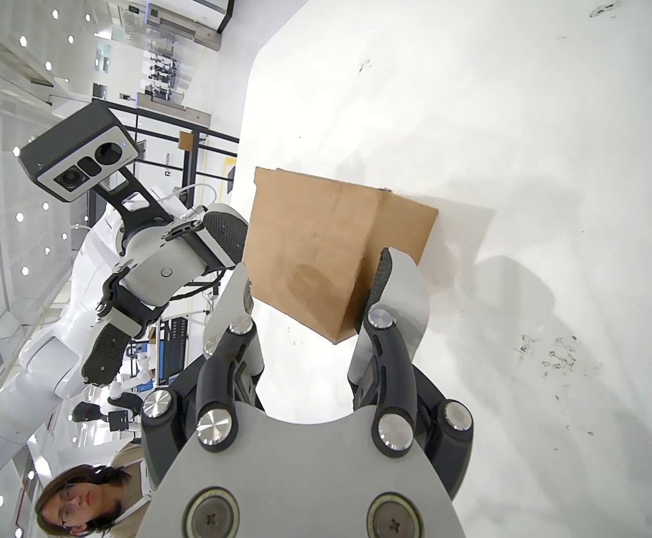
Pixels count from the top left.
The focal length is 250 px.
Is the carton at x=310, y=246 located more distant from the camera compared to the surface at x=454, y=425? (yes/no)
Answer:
yes
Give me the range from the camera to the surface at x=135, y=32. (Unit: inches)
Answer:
roughly 127.7 inches
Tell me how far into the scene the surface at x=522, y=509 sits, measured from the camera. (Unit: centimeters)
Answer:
roughly 10.9 centimeters
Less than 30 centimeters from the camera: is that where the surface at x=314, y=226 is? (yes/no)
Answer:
yes
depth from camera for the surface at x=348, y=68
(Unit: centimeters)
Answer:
roughly 24.0 centimeters
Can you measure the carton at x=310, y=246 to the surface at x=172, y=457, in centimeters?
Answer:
roughly 9.9 centimeters
